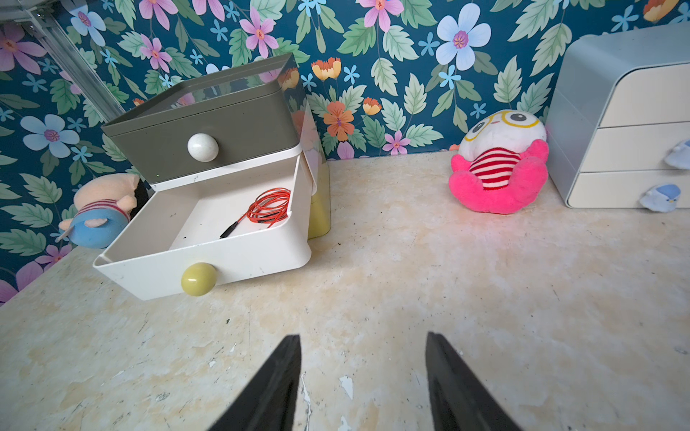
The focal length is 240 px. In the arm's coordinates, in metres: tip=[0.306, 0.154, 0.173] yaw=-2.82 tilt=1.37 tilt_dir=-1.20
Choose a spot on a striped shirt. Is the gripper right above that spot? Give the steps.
Striped shirt: at (492, 166)
Where the gripper would land: below the image
Error right in the image ≈ 0.165 m
Error up in the image ≈ 0.253 m
Image right, in the arm's axes = (cos(yaw), sin(yaw)) = (cos(-2.82), sin(-2.82)) = (-0.949, -0.316)
Image up, in the arm's axes = (-sin(yaw), cos(yaw)) = (0.316, -0.949)
Move = error right · image right + error up · image up = 0.165 · (-0.949, -0.316) + 0.253 · (0.316, -0.949) = (-0.077, -0.292) m
Target = tip + move = (0.306, 0.154) + (-0.077, -0.292) = (0.229, -0.138) m
Distance to move = √((-0.077)² + (-0.292)²) = 0.302 m
Lined up (within 0.02 m)? 0.302 ≥ 0.02, so no
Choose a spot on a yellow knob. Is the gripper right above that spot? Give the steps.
Yellow knob: at (199, 276)
Where the gripper would land: below the image
Error right in the image ≈ -0.160 m
Error up in the image ≈ 0.093 m
Image right, in the arm's axes = (cos(yaw), sin(yaw)) = (cos(-2.82), sin(-2.82)) = (-0.949, -0.316)
Image up, in the arm's axes = (-sin(yaw), cos(yaw)) = (0.316, -0.949)
Move = error right · image right + error up · image up = -0.160 · (-0.949, -0.316) + 0.093 · (0.316, -0.949) = (0.181, -0.038) m
Target = tip + move = (0.306, 0.154) + (0.181, -0.038) = (0.487, 0.116) m
Distance to move = √(0.181² + (-0.038)²) = 0.185 m
Lined up (within 0.02 m)? 0.185 ≥ 0.02, so no
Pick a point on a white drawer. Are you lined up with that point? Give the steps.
White drawer: at (640, 108)
Where the gripper would land: below the image
Error right in the image ≈ 0.286 m
Error up in the image ≈ 0.212 m
Image right, in the arm's axes = (cos(yaw), sin(yaw)) = (cos(-2.82), sin(-2.82)) = (-0.949, -0.316)
Image up, in the arm's axes = (-sin(yaw), cos(yaw)) = (0.316, -0.949)
Move = error right · image right + error up · image up = 0.286 · (-0.949, -0.316) + 0.212 · (0.316, -0.949) = (-0.204, -0.292) m
Target = tip + move = (0.306, 0.154) + (-0.204, -0.292) = (0.102, -0.138) m
Distance to move = √((-0.204)² + (-0.292)²) = 0.356 m
Lined up (within 0.02 m)? 0.356 ≥ 0.02, so no
